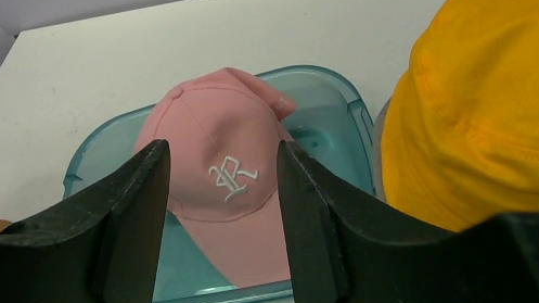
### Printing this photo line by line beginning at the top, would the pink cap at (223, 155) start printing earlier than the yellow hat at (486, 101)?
no

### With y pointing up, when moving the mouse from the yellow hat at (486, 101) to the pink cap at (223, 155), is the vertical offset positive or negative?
negative

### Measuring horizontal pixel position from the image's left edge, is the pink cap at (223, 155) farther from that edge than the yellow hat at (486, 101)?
no

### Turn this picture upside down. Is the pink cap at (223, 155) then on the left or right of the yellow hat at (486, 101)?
right

